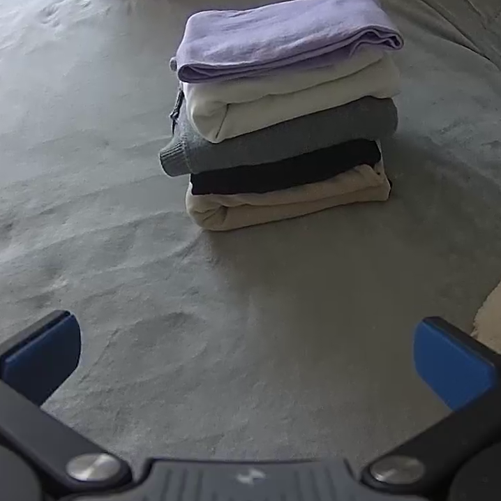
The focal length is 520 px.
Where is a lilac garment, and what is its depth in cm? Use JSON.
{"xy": [303, 33], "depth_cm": 38.7}
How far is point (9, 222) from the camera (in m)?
0.57
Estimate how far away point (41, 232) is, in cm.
54.9
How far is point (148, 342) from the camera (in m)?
0.44
